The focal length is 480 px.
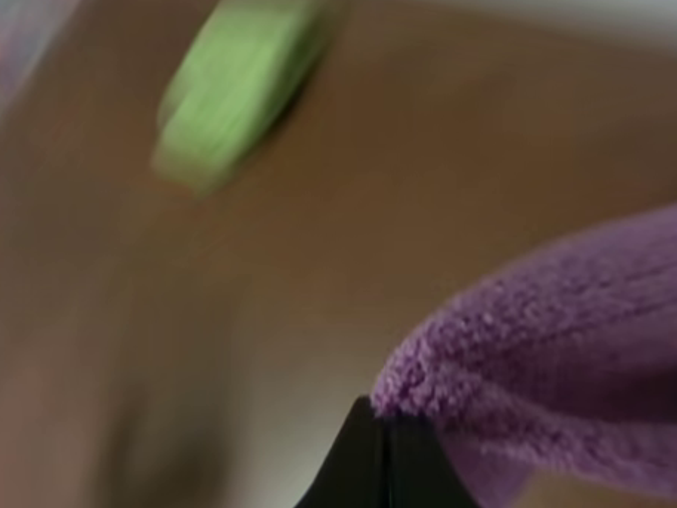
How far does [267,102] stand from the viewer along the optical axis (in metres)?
0.421

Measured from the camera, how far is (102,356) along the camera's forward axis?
0.472m

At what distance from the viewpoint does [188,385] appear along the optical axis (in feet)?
1.365

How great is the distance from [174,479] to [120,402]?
9.3 cm

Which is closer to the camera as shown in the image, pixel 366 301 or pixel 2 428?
pixel 366 301

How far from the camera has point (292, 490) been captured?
347 mm

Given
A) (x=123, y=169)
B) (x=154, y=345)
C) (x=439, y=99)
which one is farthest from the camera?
(x=123, y=169)

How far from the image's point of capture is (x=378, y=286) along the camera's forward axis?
14.15 inches

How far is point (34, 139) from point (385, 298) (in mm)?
531

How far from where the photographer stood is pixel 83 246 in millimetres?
530

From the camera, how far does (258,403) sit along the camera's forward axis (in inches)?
14.94

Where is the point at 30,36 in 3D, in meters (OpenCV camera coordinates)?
(-0.419, -0.298, 0.691)

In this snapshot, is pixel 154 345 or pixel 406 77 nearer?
pixel 406 77

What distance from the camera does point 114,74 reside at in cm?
59.4

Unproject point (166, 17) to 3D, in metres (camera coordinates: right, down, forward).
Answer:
(-0.200, -0.279, 0.581)

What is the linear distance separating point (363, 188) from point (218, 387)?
20.0 cm

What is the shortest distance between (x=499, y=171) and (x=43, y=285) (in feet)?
1.598

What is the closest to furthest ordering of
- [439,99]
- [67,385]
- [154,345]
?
[439,99], [154,345], [67,385]

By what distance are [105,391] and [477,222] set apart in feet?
1.202

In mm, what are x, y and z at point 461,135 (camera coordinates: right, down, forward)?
(95, -91, 362)

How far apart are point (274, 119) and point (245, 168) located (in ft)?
0.173

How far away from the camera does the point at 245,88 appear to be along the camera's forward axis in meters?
0.427

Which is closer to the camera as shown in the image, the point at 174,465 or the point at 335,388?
the point at 335,388
